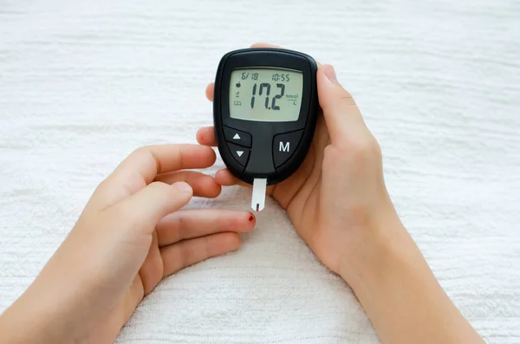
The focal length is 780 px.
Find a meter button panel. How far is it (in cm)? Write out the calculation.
Position in the image: (285, 146)
Edge pixels: (275, 167), (298, 130)
Span in the image = sqrt((298 - 275)**2 + (167 - 130)**2) = 44 px
True span ~ 2.5 cm
Distance from the camera = focal length * true span / span in the image = 780 * 2.5 / 44 = 44.3 cm
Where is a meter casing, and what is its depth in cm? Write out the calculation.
Position in the image: (265, 137)
Edge pixels: (260, 177), (270, 48)
Span in the image = sqrt((270 - 260)**2 + (177 - 48)**2) = 129 px
True span ~ 7.4 cm
Distance from the camera = focal length * true span / span in the image = 780 * 7.4 / 129 = 44.7 cm
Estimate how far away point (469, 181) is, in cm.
49.8
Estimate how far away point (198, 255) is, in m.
0.45
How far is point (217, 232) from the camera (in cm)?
45.6
